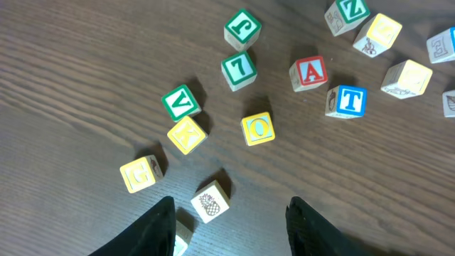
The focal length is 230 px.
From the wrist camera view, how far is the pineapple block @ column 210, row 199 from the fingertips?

14.9 centimetres

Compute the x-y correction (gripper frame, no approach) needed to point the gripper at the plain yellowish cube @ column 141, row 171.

left by 9.1 centimetres, down by 7.4 centimetres

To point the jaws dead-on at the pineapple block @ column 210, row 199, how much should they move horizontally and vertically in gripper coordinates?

left by 1.8 centimetres, down by 9.8 centimetres

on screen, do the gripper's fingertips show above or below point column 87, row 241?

above

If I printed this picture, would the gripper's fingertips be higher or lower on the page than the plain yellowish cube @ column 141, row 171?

lower

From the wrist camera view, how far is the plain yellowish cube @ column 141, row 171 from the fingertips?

17.1 centimetres

